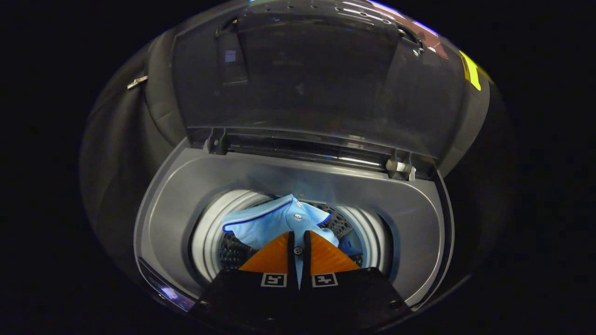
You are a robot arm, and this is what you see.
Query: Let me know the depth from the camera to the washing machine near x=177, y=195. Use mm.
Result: It's roughly 147 mm from the lens.
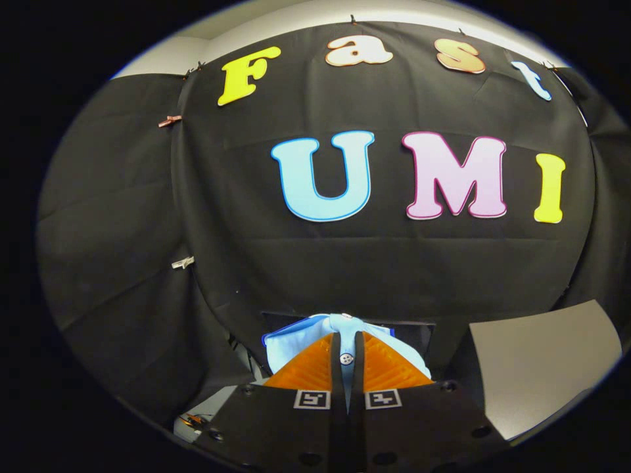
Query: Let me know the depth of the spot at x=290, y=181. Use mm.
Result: It's roughly 681 mm from the lens.
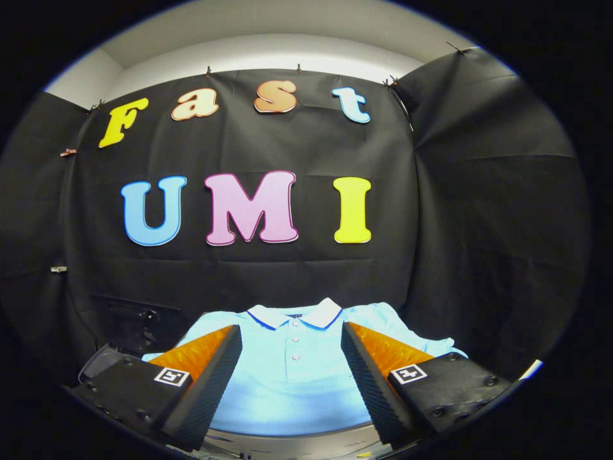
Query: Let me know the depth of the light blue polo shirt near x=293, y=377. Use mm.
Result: It's roughly 186 mm from the lens.
